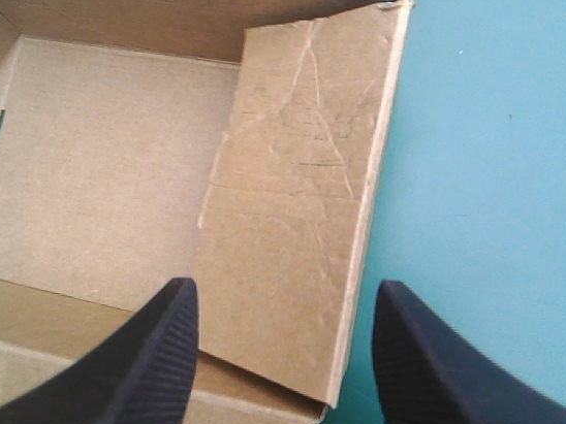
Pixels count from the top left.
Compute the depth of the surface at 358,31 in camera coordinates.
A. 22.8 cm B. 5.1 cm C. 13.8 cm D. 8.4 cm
A
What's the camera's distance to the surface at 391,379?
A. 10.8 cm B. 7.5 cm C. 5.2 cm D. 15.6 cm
A
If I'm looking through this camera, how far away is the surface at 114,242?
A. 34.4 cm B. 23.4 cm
A
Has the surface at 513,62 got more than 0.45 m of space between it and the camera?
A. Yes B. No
B
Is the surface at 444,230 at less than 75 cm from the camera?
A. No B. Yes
B
